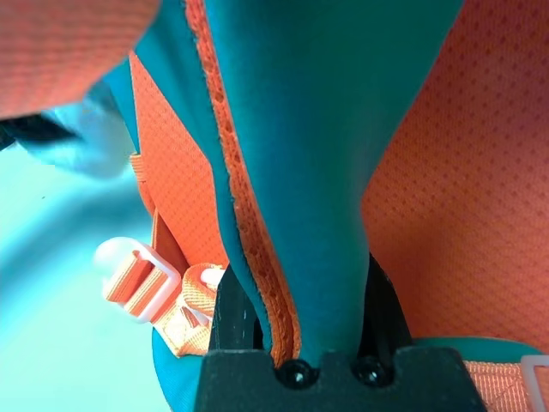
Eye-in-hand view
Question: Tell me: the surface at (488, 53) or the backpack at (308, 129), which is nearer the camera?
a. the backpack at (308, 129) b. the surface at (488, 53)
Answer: a.

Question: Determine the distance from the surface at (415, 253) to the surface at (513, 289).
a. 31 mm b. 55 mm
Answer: a.

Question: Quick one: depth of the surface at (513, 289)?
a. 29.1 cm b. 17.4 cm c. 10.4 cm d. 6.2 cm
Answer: c.

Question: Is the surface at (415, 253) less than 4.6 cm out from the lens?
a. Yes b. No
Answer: b.

